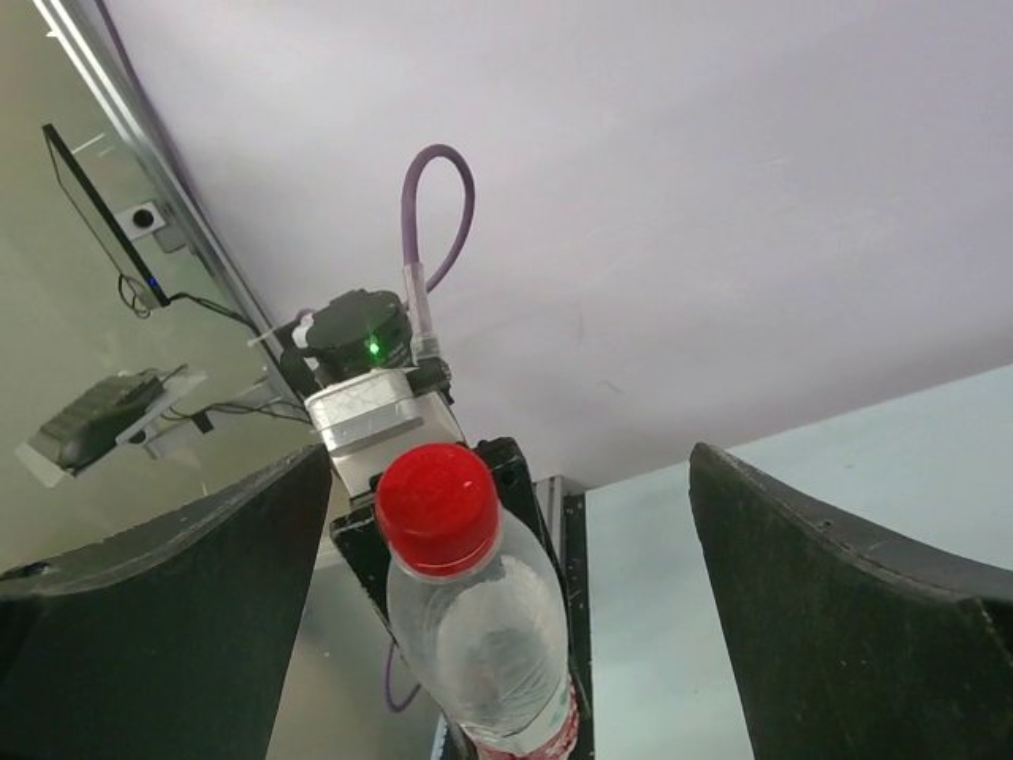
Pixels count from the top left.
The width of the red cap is three centimetres.
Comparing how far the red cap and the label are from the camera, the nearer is the red cap.
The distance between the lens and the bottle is nineteen centimetres.
